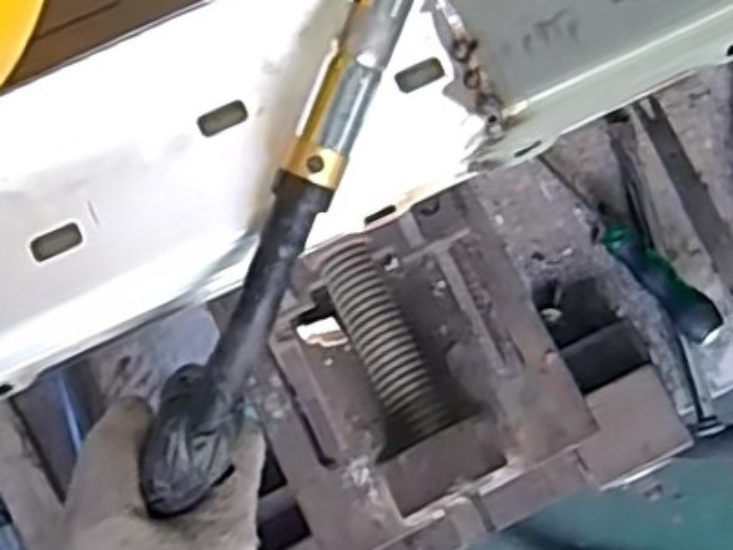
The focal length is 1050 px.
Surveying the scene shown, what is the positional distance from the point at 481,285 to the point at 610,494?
78.2 centimetres

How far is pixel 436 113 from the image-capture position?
41.8 centimetres

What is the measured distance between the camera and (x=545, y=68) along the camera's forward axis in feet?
1.354

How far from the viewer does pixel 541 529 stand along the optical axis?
130.0 cm

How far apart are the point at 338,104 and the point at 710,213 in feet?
1.790

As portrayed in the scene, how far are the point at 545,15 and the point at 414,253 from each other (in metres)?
0.218

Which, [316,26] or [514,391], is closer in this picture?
[316,26]

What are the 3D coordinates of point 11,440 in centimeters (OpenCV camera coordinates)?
(-27.8, 13.0, 86.6)

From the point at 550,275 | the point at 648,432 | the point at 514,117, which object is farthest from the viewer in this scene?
the point at 550,275

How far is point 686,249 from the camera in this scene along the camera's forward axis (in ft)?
2.779

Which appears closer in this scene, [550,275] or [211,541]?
[211,541]

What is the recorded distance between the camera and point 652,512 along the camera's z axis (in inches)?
51.14

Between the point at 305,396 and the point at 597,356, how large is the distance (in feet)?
0.744

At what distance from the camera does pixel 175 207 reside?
0.419 meters

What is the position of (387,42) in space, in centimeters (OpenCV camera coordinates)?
(0.8, -8.7, 39.2)

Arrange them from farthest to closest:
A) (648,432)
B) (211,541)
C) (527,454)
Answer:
(648,432), (527,454), (211,541)

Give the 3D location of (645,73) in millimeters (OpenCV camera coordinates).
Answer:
(120, -87, 441)

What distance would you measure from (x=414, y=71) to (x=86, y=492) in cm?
22.4

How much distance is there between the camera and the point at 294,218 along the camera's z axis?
39.6 cm

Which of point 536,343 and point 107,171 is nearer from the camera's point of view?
point 107,171

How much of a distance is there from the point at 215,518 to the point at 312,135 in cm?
18.1

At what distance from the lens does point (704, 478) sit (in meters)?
1.307

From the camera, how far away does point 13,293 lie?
422mm
